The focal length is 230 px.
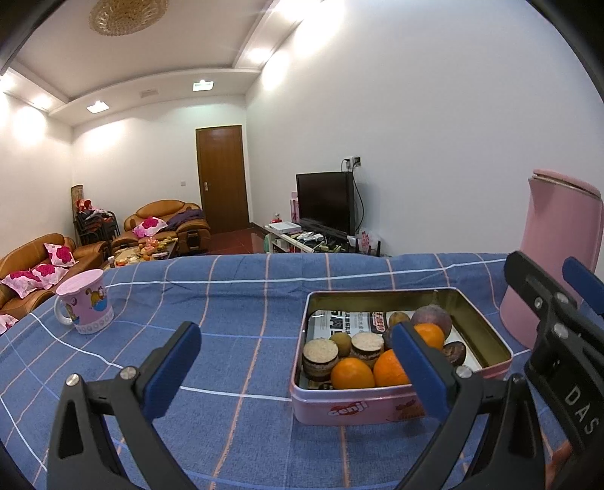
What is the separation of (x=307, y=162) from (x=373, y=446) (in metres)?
2.356

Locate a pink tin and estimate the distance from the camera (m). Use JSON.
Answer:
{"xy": [359, 409], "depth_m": 0.140}

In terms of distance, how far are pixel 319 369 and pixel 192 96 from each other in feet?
15.846

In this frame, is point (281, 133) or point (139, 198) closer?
point (281, 133)

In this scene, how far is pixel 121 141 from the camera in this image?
294.0 cm

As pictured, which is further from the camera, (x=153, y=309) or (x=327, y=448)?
(x=153, y=309)

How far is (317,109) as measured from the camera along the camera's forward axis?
5.984ft

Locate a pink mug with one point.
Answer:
(85, 305)

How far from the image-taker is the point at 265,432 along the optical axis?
0.146 meters

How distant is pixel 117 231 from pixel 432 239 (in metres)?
4.469

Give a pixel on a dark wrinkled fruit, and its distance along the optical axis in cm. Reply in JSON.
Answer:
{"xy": [454, 352], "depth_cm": 17.0}

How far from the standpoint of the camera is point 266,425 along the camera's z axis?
0.504 ft

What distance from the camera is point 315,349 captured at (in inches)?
7.95

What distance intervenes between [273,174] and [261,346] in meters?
3.134

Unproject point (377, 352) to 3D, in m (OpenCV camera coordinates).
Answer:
(0.077, 0.089, 0.195)

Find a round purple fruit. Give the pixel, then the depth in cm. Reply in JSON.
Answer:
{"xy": [432, 319], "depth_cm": 20.7}

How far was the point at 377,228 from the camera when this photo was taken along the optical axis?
1519 mm

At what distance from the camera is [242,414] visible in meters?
0.164

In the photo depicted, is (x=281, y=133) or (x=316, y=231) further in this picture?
(x=281, y=133)

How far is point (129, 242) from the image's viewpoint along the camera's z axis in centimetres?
265.8

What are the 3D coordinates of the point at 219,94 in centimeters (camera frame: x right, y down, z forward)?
(-145.7, -315.3, 345.5)
